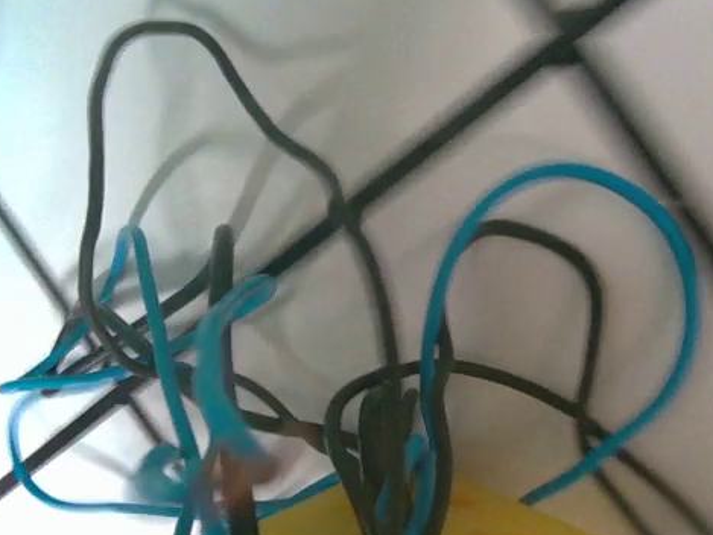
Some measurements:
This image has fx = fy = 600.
Is it the surface at (28, 338) or the surface at (438, 2) that's closer to the camera? the surface at (438, 2)
Is it the case that the surface at (228, 20) is closer to the camera than the surface at (20, 420)? (Y/N) Y
what is distance between the surface at (28, 338) and the surface at (438, 2)
Give it in centimeters. No need to be exact. around 11 cm
Who's farther from the camera here, the surface at (73, 61) or the surface at (78, 517)? the surface at (78, 517)
Find the distance between the surface at (78, 493) and the camera. Give it in centimeters. No need to be exact. around 13 cm
